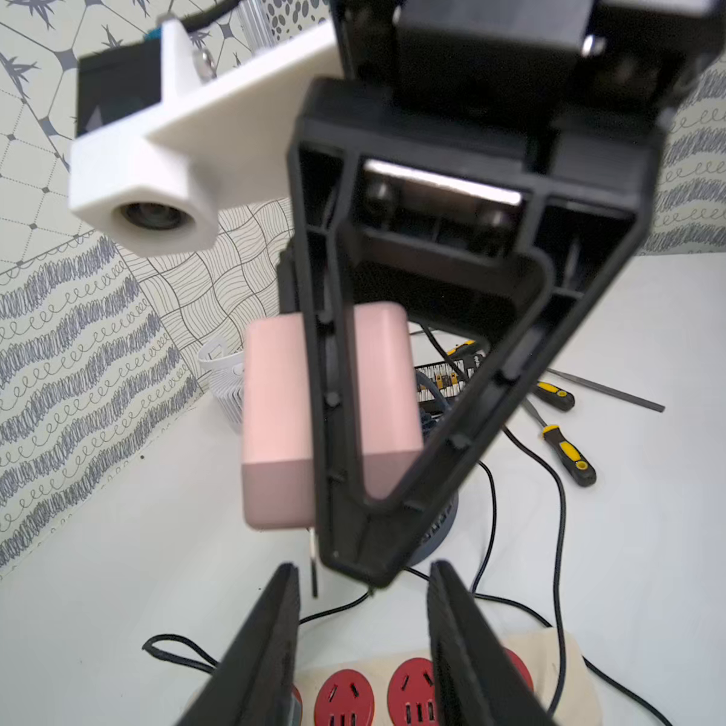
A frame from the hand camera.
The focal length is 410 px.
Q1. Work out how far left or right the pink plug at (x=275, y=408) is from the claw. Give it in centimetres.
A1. Left 2.1 cm.

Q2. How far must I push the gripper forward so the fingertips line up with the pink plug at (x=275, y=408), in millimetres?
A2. ~17 mm.

